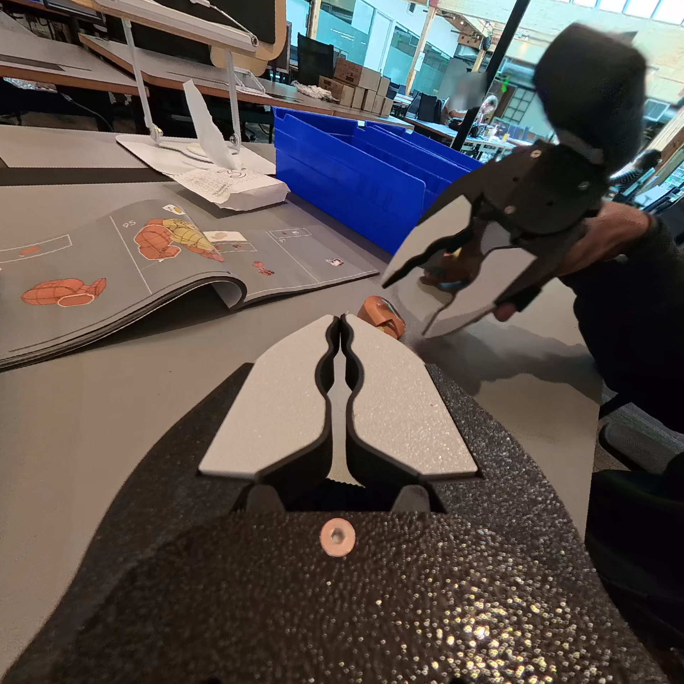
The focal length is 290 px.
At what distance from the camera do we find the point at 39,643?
0.04 metres

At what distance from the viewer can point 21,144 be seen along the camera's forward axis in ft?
1.17

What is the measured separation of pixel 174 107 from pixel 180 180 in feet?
5.14

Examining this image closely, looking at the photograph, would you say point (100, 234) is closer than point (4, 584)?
No

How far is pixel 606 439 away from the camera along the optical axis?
1.403 ft

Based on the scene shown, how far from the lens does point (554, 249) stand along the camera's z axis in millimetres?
194

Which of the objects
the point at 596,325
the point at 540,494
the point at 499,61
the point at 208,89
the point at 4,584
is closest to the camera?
the point at 540,494

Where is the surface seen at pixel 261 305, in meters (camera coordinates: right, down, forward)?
(-0.075, -0.033, 0.265)

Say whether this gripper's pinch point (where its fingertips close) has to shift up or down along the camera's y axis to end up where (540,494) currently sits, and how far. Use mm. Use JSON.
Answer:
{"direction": "down", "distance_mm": 42}

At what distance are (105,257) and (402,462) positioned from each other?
271 mm

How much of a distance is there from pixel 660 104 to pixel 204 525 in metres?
7.45

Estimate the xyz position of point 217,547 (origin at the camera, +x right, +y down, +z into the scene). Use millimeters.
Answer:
(-21, 34, 48)

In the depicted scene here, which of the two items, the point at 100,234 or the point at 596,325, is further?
the point at 596,325

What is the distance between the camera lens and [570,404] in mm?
280

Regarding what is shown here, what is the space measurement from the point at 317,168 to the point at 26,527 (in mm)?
465

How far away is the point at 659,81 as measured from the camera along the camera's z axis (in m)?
4.31

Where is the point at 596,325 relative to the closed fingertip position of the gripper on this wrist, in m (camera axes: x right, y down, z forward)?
(0.258, -0.006, 0.148)

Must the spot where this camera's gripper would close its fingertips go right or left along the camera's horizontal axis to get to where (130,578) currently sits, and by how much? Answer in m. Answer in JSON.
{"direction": "left", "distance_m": 0.032}

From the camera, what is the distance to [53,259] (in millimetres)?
224

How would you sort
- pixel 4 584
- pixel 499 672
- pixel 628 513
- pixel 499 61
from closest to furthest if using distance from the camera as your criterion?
1. pixel 499 672
2. pixel 4 584
3. pixel 628 513
4. pixel 499 61

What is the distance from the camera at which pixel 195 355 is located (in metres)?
0.21

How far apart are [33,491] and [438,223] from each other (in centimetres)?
29.3

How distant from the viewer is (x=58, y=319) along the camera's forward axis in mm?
191

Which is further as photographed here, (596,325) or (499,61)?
(499,61)

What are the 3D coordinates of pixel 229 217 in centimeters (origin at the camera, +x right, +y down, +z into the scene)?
(-14.5, -16.1, 36.9)

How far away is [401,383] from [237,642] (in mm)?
65

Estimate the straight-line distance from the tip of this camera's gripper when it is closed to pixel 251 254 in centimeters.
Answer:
20.9
